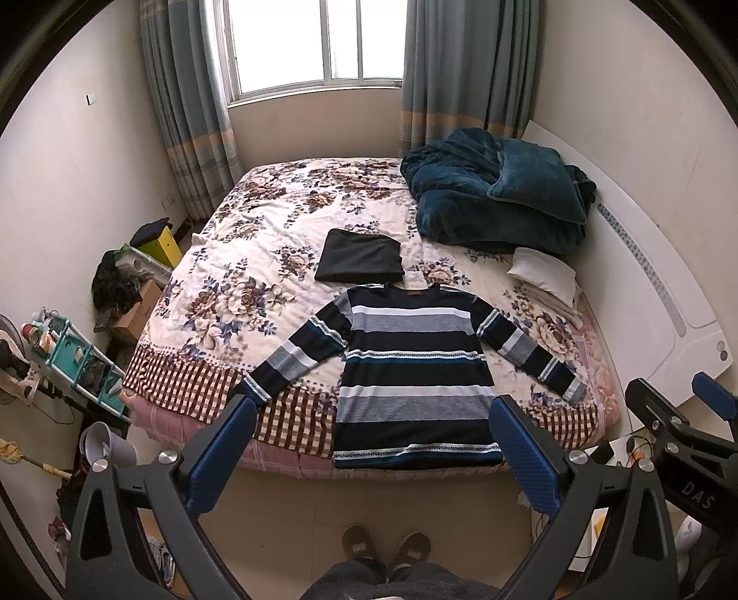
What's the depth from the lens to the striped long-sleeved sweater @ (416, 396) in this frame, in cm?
Approx. 71.8 cm
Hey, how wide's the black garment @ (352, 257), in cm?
Approx. 30.1 cm
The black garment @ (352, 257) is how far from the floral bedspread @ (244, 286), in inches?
Approx. 16.8 in
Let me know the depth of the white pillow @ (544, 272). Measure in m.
Approx. 0.956 m
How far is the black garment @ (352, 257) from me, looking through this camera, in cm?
Approx. 102.9 cm
